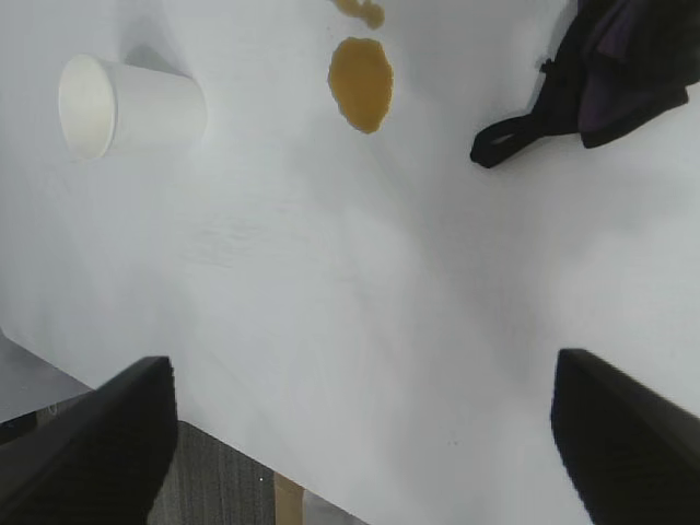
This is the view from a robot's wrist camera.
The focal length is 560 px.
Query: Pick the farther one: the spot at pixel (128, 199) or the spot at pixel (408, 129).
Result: The spot at pixel (128, 199), it's more distant.
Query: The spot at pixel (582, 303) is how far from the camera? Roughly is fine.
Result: I'd estimate 27 cm.
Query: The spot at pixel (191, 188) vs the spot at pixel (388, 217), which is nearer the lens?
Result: The spot at pixel (388, 217), by the look of it.
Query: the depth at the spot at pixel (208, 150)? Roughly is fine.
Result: About 42 cm.
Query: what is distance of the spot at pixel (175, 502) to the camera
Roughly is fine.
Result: About 195 cm from the camera.
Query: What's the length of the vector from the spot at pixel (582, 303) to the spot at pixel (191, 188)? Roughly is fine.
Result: ~30 cm
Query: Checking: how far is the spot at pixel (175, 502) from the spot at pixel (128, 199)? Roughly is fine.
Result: roughly 176 cm
